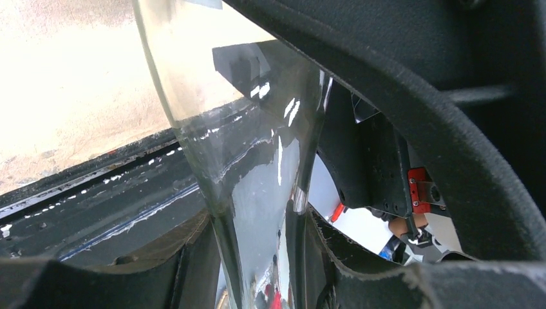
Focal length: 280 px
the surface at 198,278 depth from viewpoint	8.1 cm
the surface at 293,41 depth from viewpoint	6.6 cm
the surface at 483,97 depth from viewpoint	6.4 cm
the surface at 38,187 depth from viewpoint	20.3 cm
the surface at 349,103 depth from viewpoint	15.8 cm
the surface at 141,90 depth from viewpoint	22.1 cm
